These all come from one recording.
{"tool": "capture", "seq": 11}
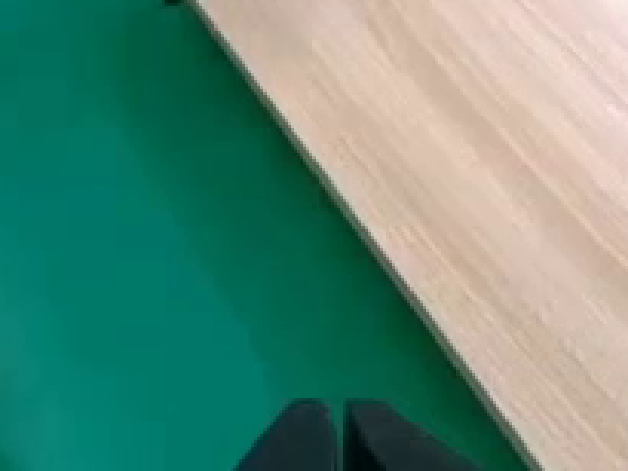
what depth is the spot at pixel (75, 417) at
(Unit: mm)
388 mm.

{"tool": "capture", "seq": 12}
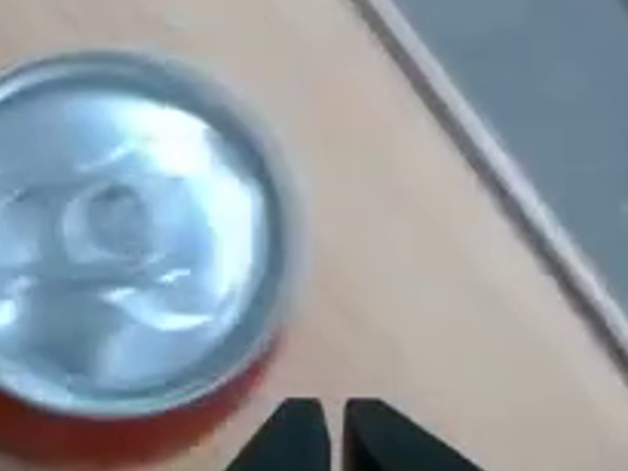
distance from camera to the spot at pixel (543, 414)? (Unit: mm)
293 mm.

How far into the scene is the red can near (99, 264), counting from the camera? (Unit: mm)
136 mm.

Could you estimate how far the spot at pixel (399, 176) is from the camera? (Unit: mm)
302 mm.

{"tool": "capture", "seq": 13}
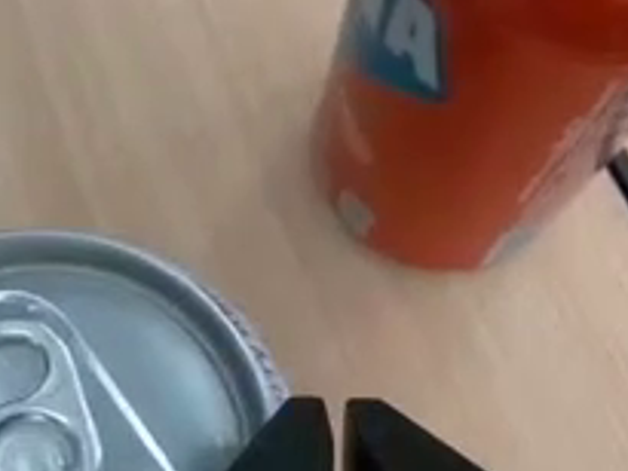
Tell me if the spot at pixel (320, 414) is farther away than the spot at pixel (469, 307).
No.

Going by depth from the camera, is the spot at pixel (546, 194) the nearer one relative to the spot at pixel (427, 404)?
Yes.

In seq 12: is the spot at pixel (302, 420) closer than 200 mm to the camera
Yes.

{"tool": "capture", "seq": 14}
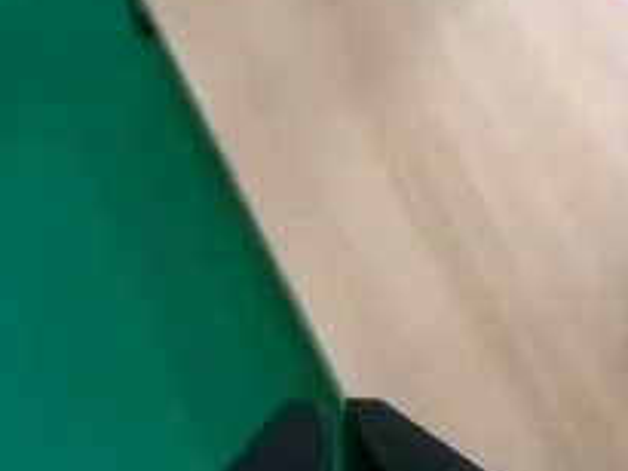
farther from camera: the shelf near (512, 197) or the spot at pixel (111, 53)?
The spot at pixel (111, 53).

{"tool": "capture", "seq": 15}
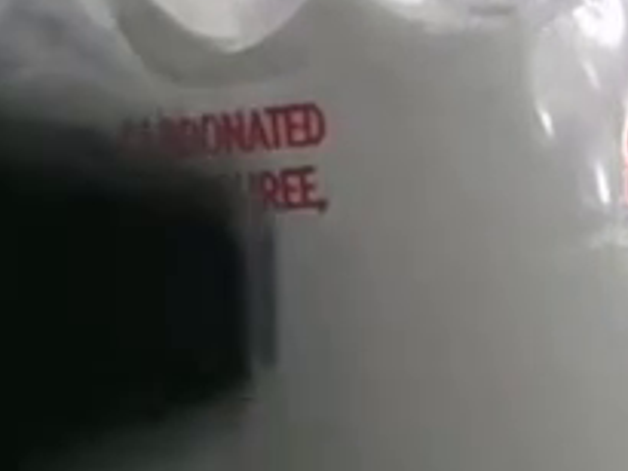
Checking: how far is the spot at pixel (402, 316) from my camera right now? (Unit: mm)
61 mm.

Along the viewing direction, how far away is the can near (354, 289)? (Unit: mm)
61 mm.

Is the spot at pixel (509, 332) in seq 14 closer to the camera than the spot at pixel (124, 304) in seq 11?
Yes.

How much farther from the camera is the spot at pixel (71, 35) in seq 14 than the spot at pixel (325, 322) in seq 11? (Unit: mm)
71 mm.

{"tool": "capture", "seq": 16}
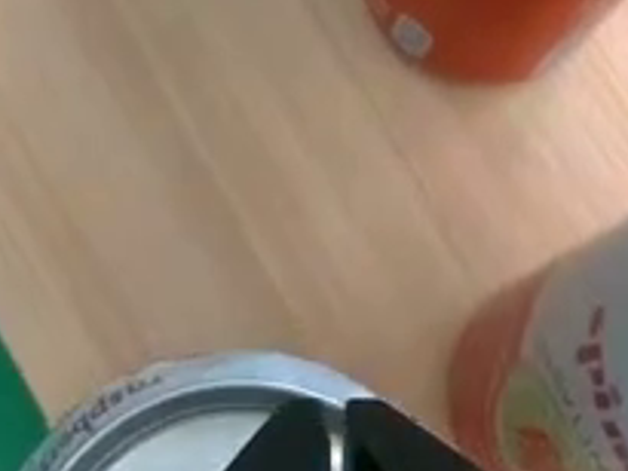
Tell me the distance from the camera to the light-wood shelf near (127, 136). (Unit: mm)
251 mm.

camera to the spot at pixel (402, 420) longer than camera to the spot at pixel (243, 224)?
No.

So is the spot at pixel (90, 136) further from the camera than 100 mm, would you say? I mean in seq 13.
Yes.

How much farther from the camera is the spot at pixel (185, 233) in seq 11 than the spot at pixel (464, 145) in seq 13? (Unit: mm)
252 mm.

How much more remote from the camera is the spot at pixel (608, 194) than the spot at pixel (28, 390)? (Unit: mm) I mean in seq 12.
1320 mm.

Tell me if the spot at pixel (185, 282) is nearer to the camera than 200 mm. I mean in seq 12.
Yes.

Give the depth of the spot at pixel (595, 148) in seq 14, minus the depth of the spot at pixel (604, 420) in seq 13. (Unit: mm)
158 mm.

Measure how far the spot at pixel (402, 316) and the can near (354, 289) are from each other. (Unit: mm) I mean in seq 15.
4 mm.

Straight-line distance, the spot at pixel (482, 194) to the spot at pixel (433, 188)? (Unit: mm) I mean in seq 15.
3 mm.

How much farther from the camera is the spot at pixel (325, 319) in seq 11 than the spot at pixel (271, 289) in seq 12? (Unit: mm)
256 mm.

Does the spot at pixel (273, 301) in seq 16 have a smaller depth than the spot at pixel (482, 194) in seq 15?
No.

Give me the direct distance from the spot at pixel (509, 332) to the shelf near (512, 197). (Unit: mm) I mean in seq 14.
56 mm.

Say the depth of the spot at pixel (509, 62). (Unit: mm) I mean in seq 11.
412 mm.

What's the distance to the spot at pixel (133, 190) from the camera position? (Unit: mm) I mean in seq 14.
431 mm.

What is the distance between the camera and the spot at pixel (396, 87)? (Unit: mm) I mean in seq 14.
411 mm.

